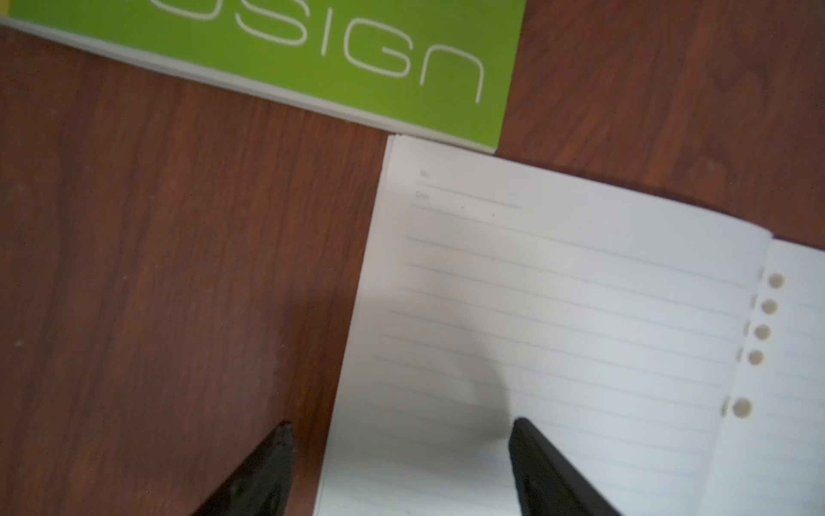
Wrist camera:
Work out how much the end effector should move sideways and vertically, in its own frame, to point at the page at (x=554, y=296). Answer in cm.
Move the gripper 5.4 centimetres right and 3.0 centimetres up.
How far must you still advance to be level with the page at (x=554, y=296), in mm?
26 millimetres more.
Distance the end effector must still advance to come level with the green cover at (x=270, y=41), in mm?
Something like 41 millimetres.
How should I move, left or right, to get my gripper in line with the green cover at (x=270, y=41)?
left
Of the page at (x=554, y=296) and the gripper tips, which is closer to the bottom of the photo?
The gripper tips are closer to the bottom edge than the page at (x=554, y=296).
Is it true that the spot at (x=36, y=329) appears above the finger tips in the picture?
Yes.
